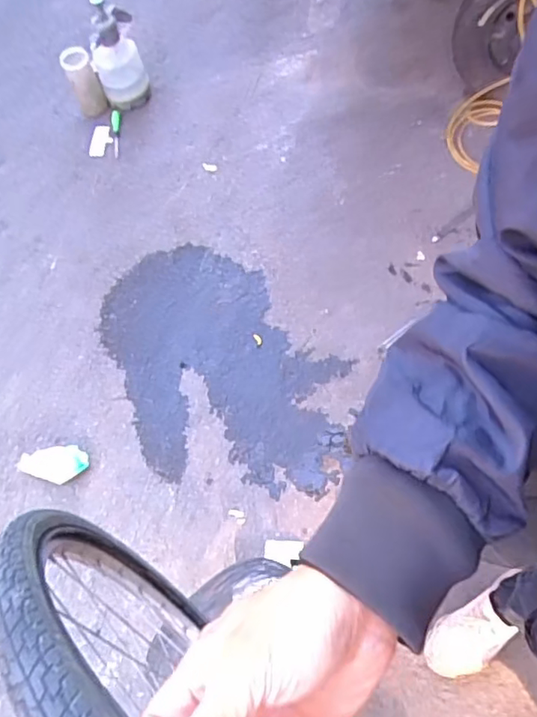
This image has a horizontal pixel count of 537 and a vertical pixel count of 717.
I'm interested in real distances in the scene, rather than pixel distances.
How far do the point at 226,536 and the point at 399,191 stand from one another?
43.27 inches

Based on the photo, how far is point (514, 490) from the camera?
29.7 cm

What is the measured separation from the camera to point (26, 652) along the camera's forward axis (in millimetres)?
291

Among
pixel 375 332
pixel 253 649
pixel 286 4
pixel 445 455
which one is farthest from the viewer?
pixel 286 4

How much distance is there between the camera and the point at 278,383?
147.7cm

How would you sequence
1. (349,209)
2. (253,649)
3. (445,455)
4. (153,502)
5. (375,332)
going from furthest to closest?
1. (349,209)
2. (375,332)
3. (153,502)
4. (445,455)
5. (253,649)

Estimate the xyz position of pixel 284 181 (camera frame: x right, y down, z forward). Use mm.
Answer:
(50, -533, 1721)

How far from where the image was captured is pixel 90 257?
163.6cm

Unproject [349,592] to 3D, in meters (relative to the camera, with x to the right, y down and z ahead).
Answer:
(0.039, 0.113, 0.277)

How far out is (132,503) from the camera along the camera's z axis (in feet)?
4.54

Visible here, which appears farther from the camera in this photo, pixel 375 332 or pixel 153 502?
pixel 375 332

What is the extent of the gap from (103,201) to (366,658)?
1641mm

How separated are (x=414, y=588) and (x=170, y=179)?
1.65m

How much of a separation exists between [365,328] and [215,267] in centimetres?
46.2

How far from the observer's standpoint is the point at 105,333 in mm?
1562

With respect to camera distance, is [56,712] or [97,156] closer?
[56,712]

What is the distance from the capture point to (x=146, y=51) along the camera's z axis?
184.9 centimetres

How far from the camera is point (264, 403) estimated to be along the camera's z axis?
1459 mm

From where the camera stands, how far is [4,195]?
168.4 cm

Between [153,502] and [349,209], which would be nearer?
[153,502]

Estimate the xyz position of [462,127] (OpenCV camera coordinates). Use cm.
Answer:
(60.2, -71.6, 176.8)

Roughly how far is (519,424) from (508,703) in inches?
46.17

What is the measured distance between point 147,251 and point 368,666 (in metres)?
1.49
